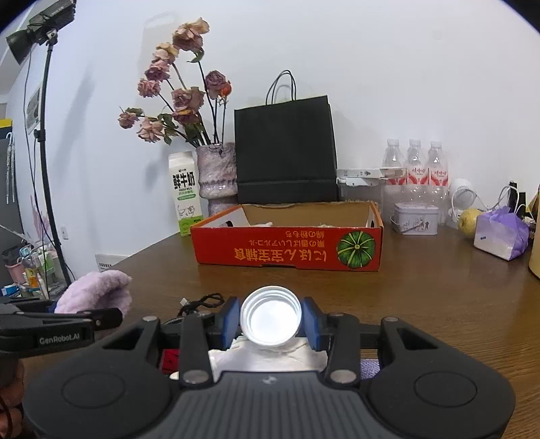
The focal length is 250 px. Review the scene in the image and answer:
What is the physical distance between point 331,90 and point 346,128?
4.57 inches

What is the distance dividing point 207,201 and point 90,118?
33.50 inches

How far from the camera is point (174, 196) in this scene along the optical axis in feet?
2.09

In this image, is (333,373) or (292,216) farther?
(292,216)

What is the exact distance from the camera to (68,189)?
41.98 inches

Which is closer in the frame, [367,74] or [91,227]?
[367,74]

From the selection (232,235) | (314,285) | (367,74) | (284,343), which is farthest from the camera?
(367,74)

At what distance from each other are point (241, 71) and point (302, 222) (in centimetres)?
50.5

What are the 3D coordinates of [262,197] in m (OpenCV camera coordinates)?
(-0.020, -0.115, 0.624)

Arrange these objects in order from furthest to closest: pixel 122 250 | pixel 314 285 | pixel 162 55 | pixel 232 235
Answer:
pixel 122 250 → pixel 162 55 → pixel 232 235 → pixel 314 285

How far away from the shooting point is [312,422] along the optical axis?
4.1 cm

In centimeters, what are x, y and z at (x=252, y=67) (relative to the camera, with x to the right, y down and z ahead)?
(-5.3, -52.9, 61.9)

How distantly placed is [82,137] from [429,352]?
4.738 ft

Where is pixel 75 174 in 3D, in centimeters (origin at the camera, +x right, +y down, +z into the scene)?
(-105.2, -37.2, 101.1)

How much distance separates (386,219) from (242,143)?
0.42m

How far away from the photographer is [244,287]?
14.06 inches

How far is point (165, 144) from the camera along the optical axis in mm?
794

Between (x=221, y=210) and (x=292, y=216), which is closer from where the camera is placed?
(x=292, y=216)

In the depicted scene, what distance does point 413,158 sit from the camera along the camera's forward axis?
1.802ft

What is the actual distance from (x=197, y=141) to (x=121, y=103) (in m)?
0.55

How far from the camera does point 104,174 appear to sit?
36.79 inches

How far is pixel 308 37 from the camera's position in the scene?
1.768ft

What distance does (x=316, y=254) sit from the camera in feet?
1.24
